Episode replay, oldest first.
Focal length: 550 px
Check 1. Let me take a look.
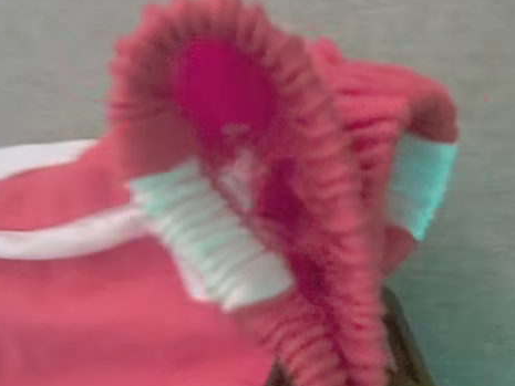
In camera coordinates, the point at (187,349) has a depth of 15.8 centimetres.
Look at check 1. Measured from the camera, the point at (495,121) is 15.6 centimetres away.
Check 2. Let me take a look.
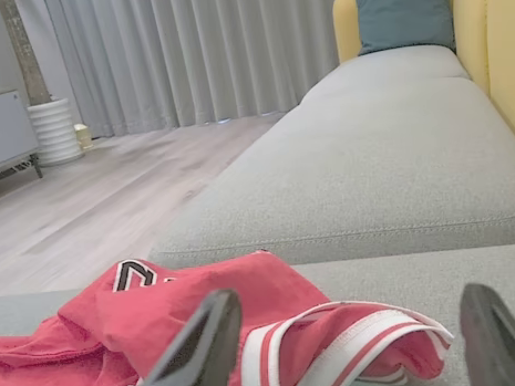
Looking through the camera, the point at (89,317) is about 33.9 centimetres away.
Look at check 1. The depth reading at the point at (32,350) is 18.1 centimetres.
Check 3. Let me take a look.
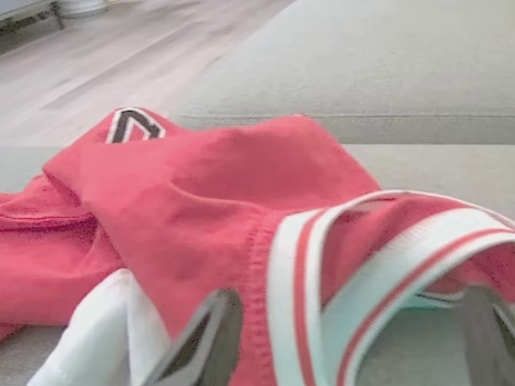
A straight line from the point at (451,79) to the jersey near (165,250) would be 49.5 centimetres long.
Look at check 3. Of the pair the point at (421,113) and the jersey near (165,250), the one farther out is the point at (421,113).
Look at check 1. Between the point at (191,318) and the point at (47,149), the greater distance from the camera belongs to the point at (47,149).
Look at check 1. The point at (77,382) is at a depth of 17.1 centimetres.
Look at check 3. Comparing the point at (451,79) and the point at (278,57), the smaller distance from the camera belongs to the point at (451,79).
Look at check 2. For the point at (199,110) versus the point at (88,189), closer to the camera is the point at (88,189).
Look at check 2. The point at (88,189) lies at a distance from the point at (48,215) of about 38.7 centimetres.
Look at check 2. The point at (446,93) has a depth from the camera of 125.6 centimetres.
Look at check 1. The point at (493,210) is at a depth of 14.6 centimetres.
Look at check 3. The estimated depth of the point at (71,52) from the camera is 269.1 centimetres.
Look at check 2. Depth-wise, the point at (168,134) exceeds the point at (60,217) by 159.2 centimetres.
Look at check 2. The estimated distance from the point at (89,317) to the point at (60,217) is 217.1 centimetres.
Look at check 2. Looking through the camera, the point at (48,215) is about 243.1 centimetres away.
